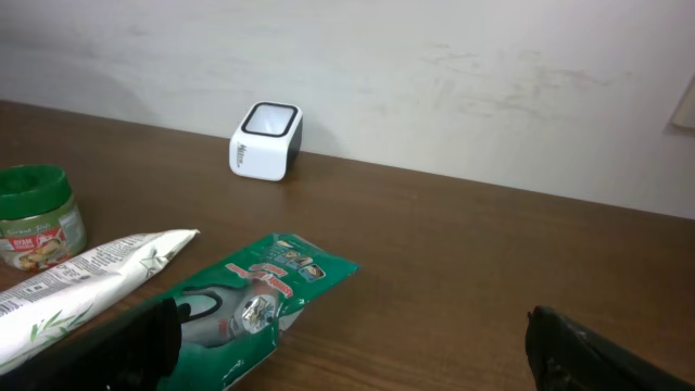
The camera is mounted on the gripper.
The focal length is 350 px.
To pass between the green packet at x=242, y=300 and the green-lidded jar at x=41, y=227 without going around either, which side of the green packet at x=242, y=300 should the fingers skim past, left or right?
left

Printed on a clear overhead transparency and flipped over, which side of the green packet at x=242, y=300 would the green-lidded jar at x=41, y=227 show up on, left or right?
right

